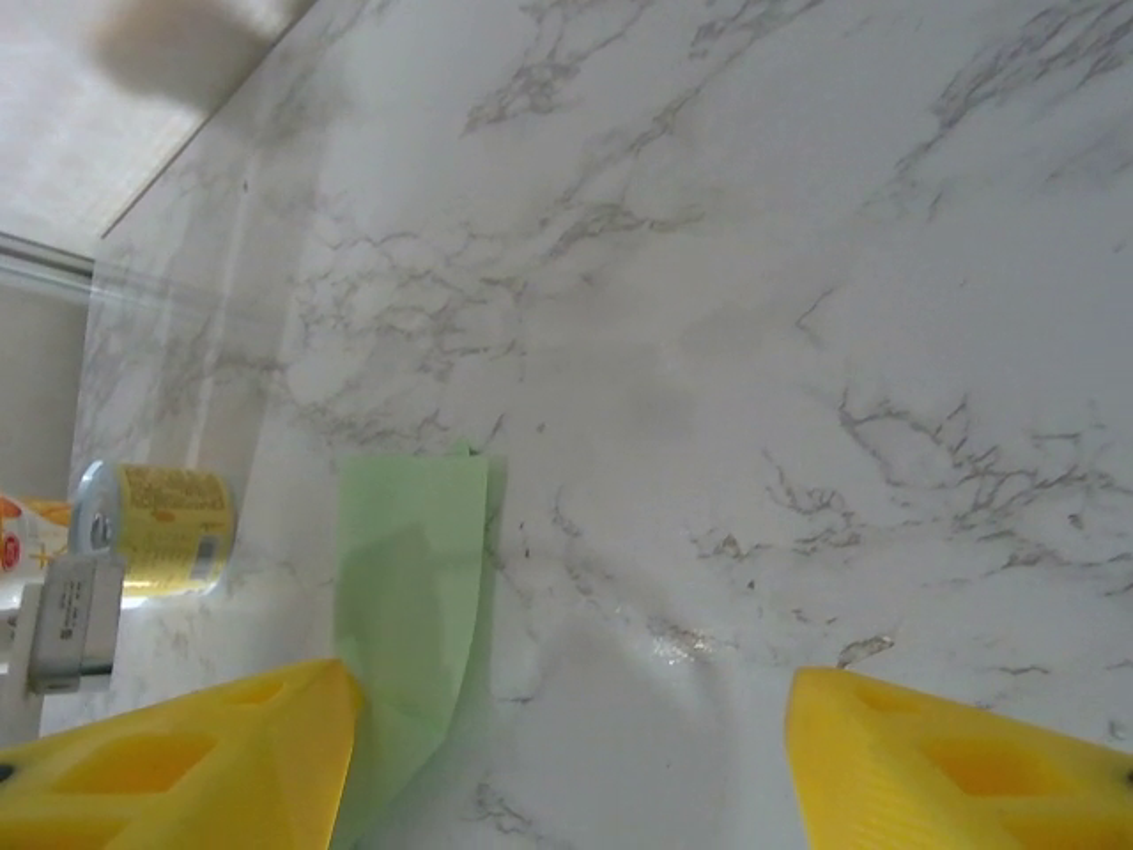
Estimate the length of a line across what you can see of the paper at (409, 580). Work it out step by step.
True size ≈ 13.3 cm
Edges: (399, 791), (415, 457)
Size in the image = √((415 − 399)² + (791 − 457)²) = 334 px
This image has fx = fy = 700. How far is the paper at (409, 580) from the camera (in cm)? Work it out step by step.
Depth = focal length × true size / size in the image = 700 × 13.3 / 334 = 27.9 cm
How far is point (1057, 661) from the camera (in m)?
0.143
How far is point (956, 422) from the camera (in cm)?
16.3
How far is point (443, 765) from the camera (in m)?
0.258
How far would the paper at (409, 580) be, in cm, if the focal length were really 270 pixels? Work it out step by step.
Depth = focal length × true size / size in the image = 270 × 13.3 / 334 = 10.8 cm
